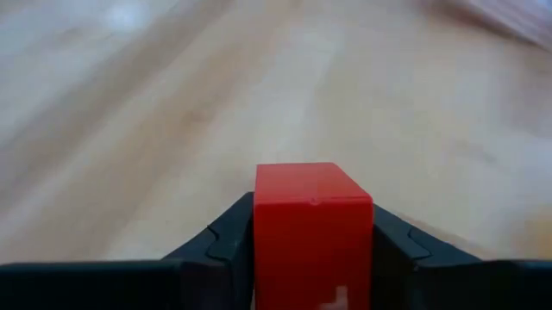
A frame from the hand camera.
Of point column 439, row 88 and point column 242, row 256, the one farther from the camera is point column 439, row 88.
From where the picture was taken, point column 306, row 174 is about 10.3 cm away.
Point column 216, row 212 appears at a camera distance of 11.4 cm.
